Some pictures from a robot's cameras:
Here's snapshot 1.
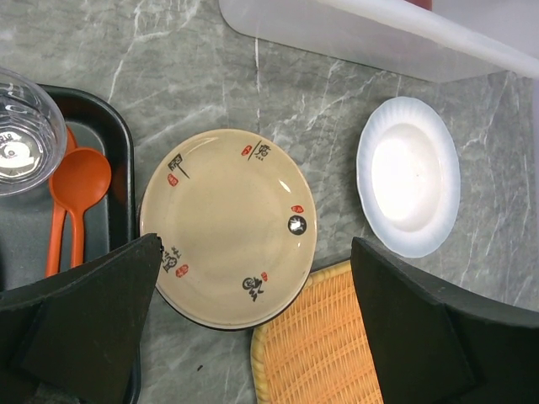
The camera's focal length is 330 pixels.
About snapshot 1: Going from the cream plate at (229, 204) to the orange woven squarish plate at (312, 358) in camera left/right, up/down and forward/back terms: 7.6 centimetres to the right, 15.4 centimetres down and 5.4 centimetres forward.
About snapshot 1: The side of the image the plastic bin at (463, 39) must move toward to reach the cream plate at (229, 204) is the left.
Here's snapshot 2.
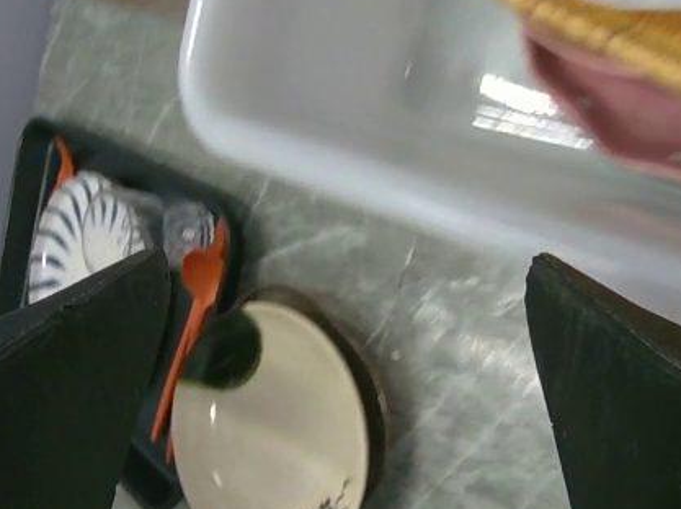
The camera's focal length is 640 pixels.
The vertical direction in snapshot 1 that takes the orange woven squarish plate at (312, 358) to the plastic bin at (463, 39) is up.
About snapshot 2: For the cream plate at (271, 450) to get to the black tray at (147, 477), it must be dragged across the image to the left.
